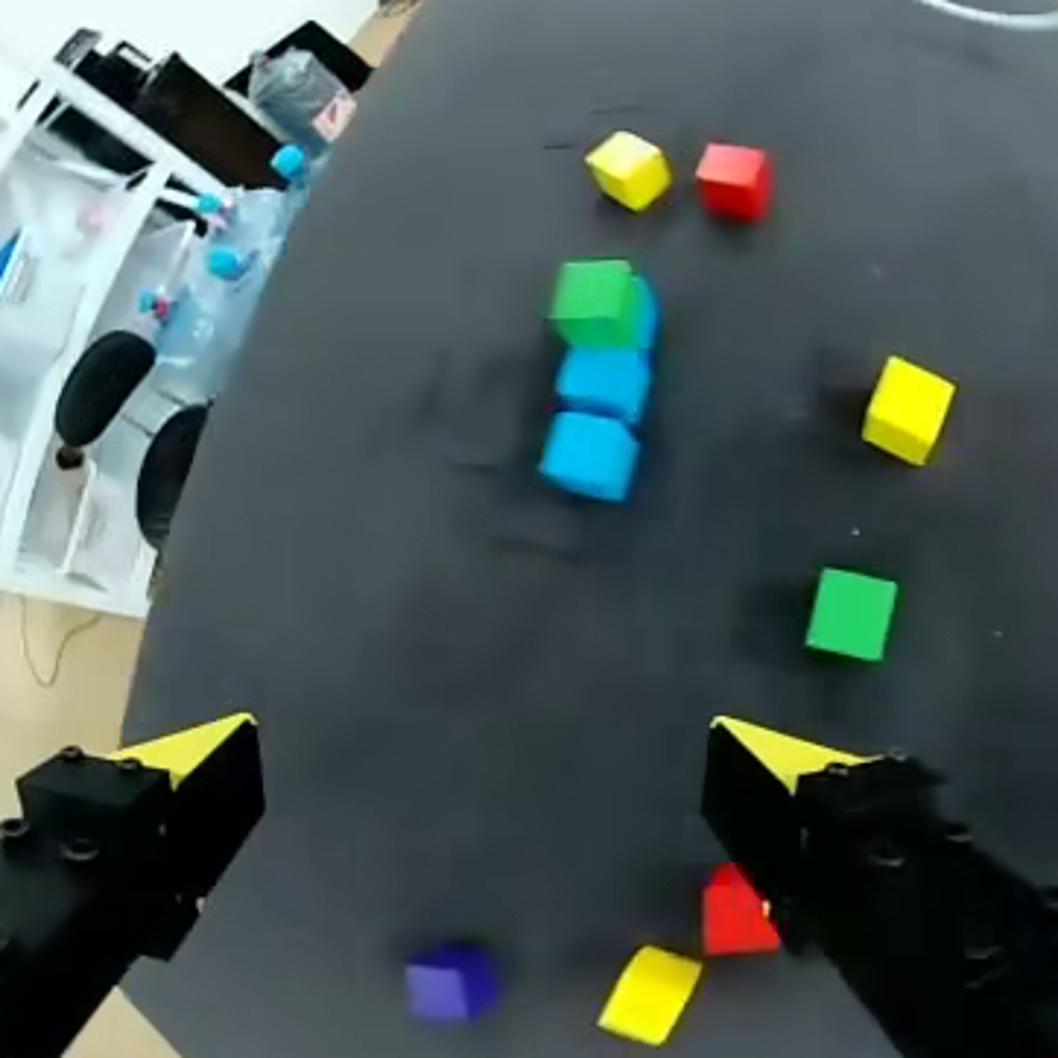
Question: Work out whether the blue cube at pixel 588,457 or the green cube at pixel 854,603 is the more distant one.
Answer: blue cube

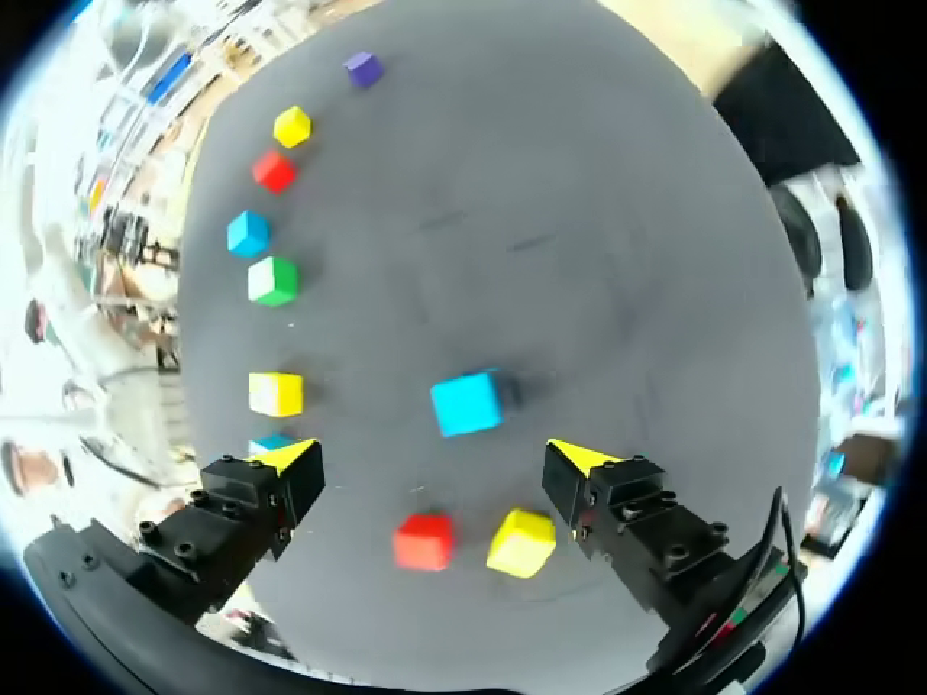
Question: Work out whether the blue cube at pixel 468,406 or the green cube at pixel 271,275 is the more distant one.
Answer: green cube

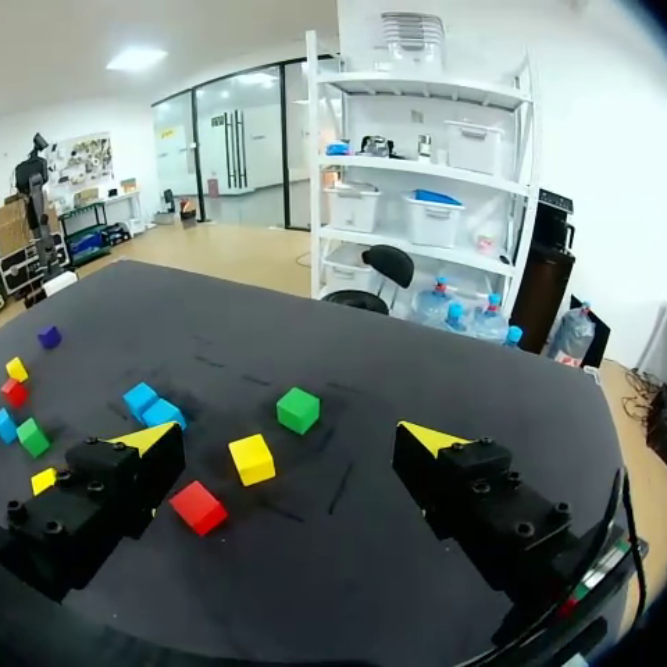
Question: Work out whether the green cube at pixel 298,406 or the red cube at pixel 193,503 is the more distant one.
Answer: green cube

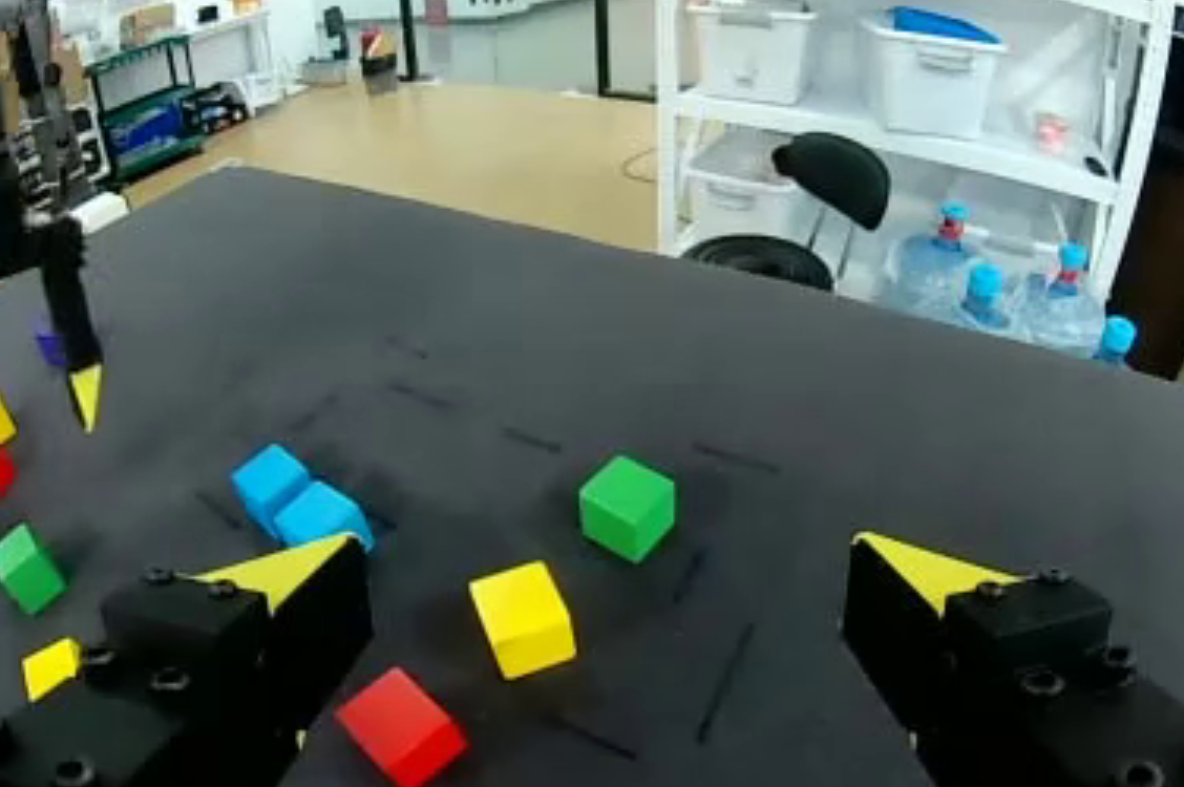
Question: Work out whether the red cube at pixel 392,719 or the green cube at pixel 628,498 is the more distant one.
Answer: green cube

